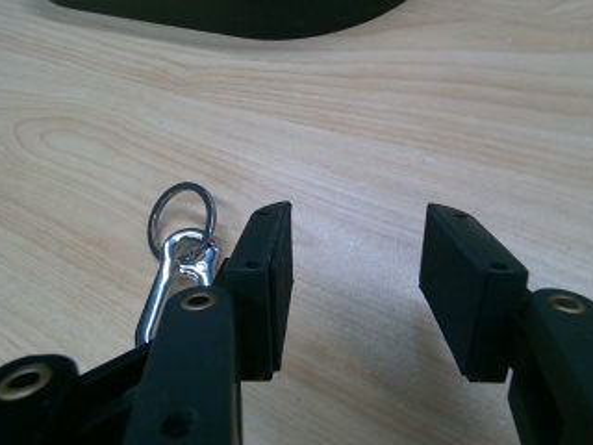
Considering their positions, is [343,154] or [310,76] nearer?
[343,154]

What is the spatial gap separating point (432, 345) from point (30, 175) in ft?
0.606

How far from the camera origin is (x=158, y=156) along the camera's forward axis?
17.8 cm

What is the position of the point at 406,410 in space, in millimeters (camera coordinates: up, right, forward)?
(-49, 29, 103)

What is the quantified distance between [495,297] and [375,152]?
3.67 inches

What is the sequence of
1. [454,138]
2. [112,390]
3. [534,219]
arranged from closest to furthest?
[112,390], [534,219], [454,138]

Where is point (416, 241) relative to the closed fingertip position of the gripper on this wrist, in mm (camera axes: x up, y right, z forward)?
(0, 22, 17)

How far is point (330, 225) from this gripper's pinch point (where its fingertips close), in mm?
29

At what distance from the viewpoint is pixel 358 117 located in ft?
0.541

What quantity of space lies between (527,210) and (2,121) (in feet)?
0.818

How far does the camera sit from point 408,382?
107 millimetres

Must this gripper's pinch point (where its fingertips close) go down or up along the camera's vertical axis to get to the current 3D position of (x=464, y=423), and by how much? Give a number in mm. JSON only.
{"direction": "down", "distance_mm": 44}

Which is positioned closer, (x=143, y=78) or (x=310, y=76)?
(x=310, y=76)

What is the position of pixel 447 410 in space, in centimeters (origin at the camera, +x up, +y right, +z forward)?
(-4.9, 3.9, 10.1)

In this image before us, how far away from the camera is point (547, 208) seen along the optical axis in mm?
124

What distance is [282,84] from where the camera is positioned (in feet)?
0.611

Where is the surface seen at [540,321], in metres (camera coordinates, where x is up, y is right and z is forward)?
(-0.016, 0.039, 0.062)

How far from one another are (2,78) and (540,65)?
0.925ft

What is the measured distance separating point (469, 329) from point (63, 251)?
5.87 inches

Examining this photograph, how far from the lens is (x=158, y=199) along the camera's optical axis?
0.159 meters

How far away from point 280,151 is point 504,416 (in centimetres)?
11.8

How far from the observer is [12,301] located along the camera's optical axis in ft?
0.499

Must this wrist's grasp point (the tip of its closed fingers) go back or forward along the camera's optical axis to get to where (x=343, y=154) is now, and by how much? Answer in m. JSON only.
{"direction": "forward", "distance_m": 0.044}

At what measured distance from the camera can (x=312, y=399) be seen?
110mm

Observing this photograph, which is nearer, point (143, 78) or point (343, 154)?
point (343, 154)

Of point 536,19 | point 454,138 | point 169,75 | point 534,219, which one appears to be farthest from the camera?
point 169,75

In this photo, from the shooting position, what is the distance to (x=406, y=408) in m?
0.104
